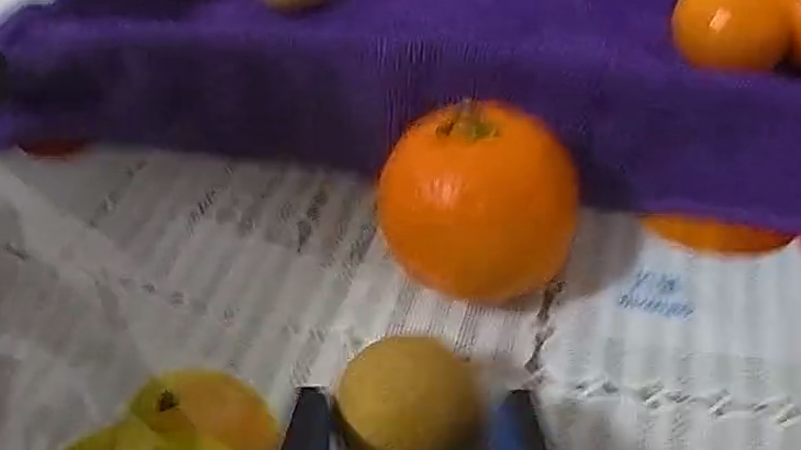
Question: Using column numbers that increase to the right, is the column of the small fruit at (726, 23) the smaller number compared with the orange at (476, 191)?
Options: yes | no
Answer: no

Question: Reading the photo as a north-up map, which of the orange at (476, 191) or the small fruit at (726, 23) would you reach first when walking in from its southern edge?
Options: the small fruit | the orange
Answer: the orange

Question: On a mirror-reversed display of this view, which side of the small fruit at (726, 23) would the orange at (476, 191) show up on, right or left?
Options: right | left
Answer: right

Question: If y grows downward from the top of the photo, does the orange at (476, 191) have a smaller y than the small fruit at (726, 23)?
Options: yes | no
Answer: no

